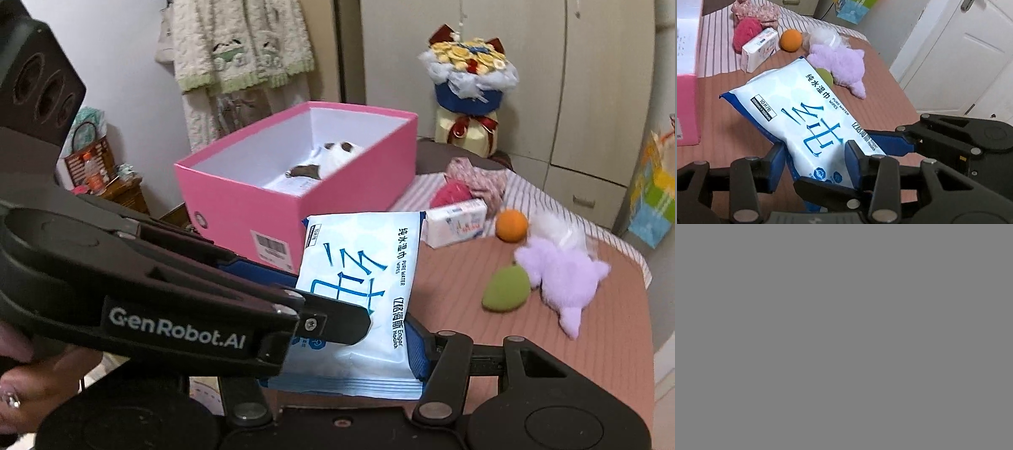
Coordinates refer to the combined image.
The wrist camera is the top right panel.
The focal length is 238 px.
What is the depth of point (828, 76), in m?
0.36
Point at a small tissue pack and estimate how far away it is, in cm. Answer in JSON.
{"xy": [758, 50], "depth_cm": 34.5}
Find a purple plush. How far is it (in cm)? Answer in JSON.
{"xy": [839, 64], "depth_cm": 39.7}
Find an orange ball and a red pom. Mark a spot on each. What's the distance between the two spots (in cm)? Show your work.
Orange ball: at (791, 40), depth ≈ 41.4 cm
Red pom: at (746, 32), depth ≈ 36.1 cm
Difference across the image ≈ 6.9 cm
Depth difference = 41.4 − 36.1 = 5.3 cm
Total distance = √(difference across the image² + depth difference²) = √(6.9² + 5.3²) = 8.7 cm
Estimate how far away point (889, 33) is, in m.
0.84
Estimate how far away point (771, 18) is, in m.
0.38
